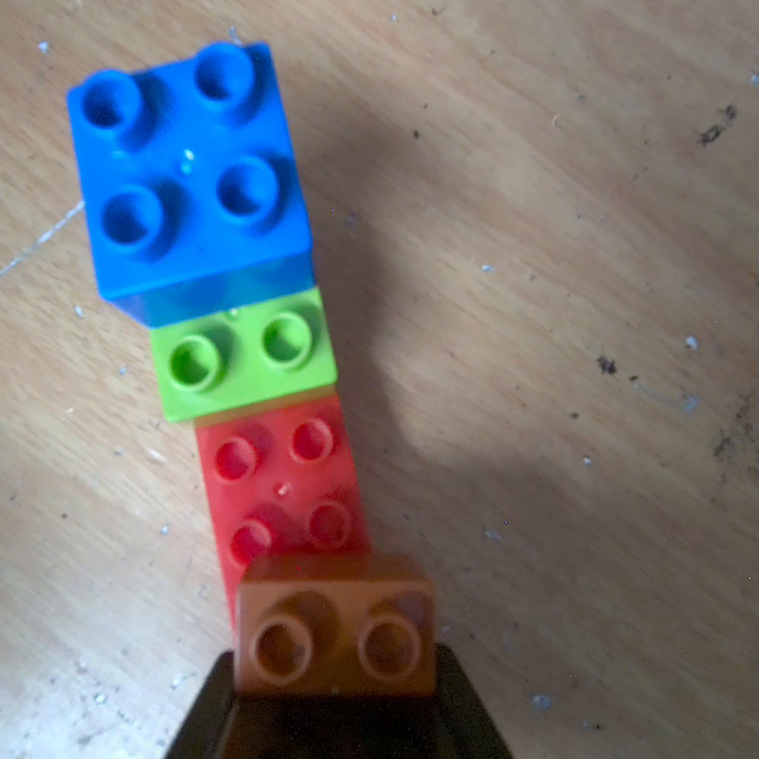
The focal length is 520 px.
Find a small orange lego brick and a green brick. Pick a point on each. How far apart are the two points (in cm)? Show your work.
Small orange lego brick: pixel (335, 616), depth ≈ 7.6 cm
Green brick: pixel (249, 354), depth ≈ 9.0 cm
Offset in the image plane ≈ 3.9 cm
Depth offset = 9.0 - 7.6 = 1.4 cm
Straight-line distance = √(offset in the image plane² + depth offset²) = √(3.9² + 1.4²) = 4.1 cm
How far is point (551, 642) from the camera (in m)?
0.123
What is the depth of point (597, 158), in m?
0.137
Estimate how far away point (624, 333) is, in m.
0.131
